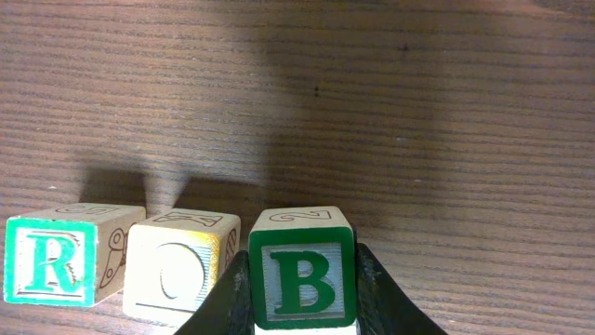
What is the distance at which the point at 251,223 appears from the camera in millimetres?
122

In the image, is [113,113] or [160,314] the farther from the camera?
[113,113]

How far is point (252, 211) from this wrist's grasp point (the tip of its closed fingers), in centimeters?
3.6

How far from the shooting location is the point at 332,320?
0.276 ft

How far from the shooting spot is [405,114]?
0.390 feet

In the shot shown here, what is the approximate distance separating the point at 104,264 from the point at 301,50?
0.104m

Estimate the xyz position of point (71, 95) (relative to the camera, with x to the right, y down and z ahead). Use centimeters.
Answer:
(-9.3, -2.9, 12.5)

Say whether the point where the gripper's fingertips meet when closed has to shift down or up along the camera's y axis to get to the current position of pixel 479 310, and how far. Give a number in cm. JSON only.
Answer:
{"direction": "down", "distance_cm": 2.3}

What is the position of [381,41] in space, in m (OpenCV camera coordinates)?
(0.034, -0.049, 0.119)

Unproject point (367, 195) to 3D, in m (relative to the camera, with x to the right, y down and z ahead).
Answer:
(0.029, 0.012, 0.120)

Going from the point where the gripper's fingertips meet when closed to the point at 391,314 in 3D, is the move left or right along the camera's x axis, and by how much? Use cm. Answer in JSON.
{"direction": "right", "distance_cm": 1.9}

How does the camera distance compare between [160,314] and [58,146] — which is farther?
[58,146]

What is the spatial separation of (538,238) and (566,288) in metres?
0.022

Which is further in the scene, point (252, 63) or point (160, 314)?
point (252, 63)

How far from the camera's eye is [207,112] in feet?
0.401

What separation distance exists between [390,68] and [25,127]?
0.153m

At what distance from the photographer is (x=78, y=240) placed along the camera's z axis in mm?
94

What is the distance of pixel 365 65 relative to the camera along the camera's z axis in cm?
11.9

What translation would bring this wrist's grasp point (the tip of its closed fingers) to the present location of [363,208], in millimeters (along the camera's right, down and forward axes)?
(28, -18, 26)

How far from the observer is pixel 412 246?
0.120 m

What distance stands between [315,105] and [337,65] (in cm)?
1.8

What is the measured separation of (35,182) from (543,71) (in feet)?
0.692

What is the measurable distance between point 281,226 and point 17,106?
0.126 metres

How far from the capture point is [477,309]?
0.119 meters

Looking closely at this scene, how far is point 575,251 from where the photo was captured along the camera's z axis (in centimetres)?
11.7
